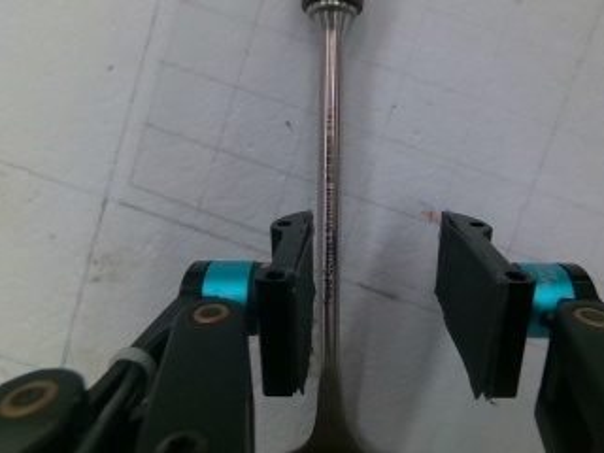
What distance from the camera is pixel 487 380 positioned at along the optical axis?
73 millimetres

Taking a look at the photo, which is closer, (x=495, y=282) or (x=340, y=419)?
(x=495, y=282)

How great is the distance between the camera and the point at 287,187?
127mm

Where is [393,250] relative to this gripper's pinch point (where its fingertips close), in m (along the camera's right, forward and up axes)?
(0.008, 0.013, -0.001)

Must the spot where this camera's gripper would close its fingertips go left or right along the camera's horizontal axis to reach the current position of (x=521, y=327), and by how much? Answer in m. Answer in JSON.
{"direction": "right", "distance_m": 0.018}

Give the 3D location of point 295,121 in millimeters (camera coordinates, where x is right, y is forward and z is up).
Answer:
(-2, 125, 32)

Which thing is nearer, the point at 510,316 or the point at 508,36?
the point at 510,316

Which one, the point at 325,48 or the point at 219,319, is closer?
the point at 219,319

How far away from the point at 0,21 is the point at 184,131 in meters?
0.067

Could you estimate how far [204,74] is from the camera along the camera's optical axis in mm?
127

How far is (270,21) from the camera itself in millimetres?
123

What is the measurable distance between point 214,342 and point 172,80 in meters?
0.095

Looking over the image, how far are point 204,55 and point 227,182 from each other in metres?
0.039

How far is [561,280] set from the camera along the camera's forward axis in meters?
0.073

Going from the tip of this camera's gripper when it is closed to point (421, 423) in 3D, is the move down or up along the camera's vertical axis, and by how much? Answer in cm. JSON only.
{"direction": "down", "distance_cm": 5.6}

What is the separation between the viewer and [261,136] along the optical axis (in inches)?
5.00

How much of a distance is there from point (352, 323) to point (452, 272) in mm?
46

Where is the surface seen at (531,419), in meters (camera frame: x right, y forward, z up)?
(0.072, 0.122, -0.061)

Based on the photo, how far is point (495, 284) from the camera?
70 millimetres

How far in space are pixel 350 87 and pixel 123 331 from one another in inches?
4.20

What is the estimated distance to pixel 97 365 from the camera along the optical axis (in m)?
0.142

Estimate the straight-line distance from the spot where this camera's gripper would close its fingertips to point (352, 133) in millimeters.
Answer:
37

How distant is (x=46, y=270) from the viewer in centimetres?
14.1

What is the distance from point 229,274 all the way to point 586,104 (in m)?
0.112

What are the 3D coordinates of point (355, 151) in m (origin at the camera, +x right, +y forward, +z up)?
(0.016, 0.123, 0.023)
